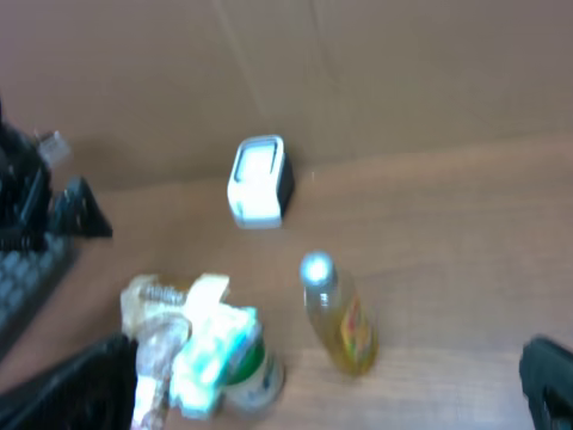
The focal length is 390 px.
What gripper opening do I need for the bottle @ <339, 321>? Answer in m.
Somewhere near 0.05 metres.
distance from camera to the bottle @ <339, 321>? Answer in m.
About 0.36 metres.
